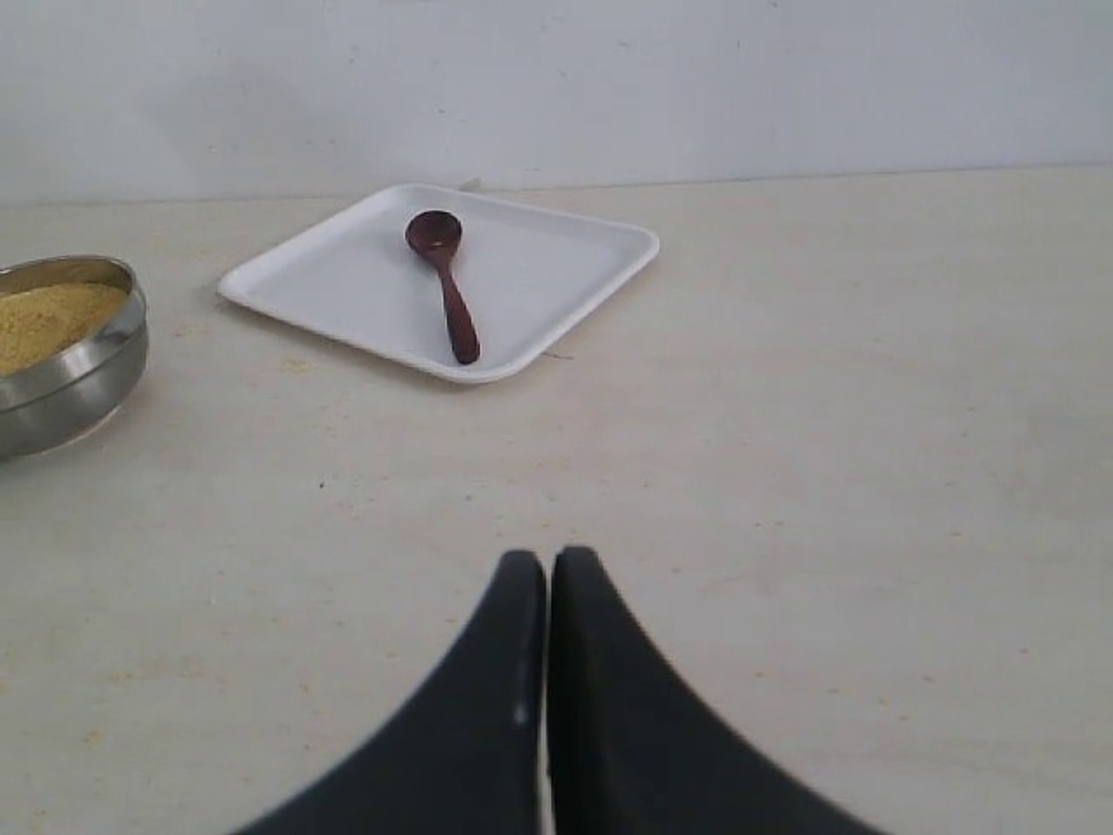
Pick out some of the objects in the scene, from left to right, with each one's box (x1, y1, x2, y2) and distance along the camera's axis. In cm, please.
1. metal bowl: [0, 256, 150, 461], 43.0 cm
2. white tray: [219, 184, 659, 383], 56.6 cm
3. dark brown spoon: [405, 210, 480, 365], 59.6 cm

